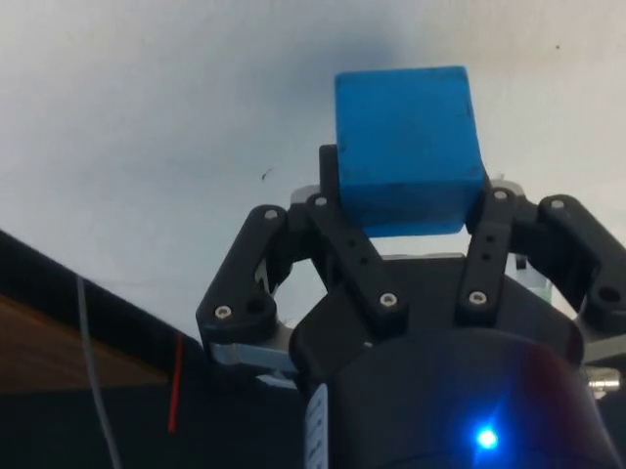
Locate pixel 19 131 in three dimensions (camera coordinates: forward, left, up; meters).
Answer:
(0.355, 0.175, 0.067)

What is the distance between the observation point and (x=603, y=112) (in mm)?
334

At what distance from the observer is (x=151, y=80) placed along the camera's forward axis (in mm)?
314

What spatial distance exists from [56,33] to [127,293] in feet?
1.121

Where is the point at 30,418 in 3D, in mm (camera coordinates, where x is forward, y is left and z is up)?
(1133, 536, -328)

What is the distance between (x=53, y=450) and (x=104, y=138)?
93.3 centimetres

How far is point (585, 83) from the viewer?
0.313 metres

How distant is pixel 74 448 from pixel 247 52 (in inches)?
39.55

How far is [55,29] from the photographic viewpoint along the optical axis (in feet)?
0.930

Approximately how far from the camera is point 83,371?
1.001 m

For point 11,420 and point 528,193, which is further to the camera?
point 11,420

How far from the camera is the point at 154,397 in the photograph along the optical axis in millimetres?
1047

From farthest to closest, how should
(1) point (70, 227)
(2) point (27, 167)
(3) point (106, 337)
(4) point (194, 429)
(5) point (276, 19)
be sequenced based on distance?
(4) point (194, 429)
(3) point (106, 337)
(1) point (70, 227)
(2) point (27, 167)
(5) point (276, 19)

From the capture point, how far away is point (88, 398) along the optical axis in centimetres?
110.3

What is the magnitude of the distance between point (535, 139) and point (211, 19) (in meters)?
0.201

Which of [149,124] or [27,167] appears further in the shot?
[27,167]

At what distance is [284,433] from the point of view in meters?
0.962
